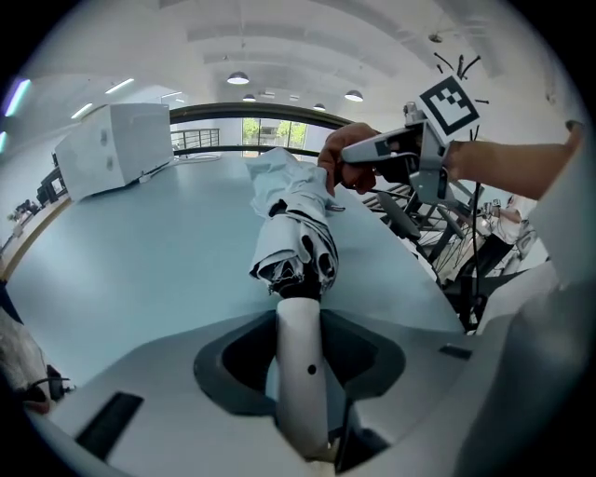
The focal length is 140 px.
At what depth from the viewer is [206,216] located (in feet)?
0.661

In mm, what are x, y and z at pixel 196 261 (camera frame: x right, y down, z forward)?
(-116, 22, 137)

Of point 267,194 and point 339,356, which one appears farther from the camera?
point 267,194

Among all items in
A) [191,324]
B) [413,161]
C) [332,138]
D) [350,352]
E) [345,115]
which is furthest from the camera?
[345,115]

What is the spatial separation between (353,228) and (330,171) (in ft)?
0.345

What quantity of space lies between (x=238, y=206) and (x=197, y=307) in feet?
0.601

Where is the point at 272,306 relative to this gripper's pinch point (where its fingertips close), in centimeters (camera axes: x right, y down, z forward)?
(-3.1, 0.3, 0.6)

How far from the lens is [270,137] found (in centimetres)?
458.1

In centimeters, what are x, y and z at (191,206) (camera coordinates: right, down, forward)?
(-19.9, -6.5, 21.9)

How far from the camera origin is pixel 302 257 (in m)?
0.100

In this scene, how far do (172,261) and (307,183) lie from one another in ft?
0.585

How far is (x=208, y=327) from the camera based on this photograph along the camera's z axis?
3.77 inches

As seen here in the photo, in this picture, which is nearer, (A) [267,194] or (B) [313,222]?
(B) [313,222]

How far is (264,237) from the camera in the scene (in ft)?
0.356

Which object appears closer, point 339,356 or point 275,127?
point 339,356

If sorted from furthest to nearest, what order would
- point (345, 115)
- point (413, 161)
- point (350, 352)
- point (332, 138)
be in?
point (345, 115) → point (332, 138) → point (413, 161) → point (350, 352)

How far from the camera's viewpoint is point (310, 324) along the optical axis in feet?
0.286

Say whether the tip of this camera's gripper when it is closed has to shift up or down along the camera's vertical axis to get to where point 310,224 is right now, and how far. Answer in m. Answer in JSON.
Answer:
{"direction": "up", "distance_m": 0.067}

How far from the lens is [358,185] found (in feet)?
0.728

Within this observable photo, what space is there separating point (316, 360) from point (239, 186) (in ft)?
1.135

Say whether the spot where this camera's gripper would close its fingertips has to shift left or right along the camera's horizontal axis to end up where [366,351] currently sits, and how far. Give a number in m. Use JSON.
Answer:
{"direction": "right", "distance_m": 0.024}

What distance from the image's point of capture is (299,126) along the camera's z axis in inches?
177.39

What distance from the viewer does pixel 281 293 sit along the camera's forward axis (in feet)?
0.328

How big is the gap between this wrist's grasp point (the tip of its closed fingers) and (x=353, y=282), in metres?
0.062

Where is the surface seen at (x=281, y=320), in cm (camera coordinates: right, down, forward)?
(-1.2, 5.5, 9.0)

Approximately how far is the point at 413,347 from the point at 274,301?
0.140m

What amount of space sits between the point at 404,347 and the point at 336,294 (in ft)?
0.275
